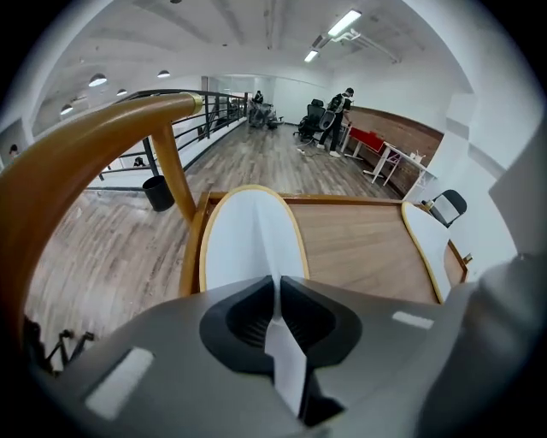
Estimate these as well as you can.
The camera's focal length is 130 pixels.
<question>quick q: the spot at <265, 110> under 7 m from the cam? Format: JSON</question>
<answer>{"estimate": true}</answer>
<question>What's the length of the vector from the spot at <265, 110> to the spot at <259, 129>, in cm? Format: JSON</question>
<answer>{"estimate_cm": 61.0}</answer>
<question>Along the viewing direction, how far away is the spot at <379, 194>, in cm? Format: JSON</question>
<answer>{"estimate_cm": 178.0}</answer>
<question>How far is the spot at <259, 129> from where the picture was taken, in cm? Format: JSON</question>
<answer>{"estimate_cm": 361.6}</answer>
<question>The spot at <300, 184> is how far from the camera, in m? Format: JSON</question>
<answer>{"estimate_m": 1.551}</answer>
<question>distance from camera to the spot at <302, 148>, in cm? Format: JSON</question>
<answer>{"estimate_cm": 268.4}</answer>
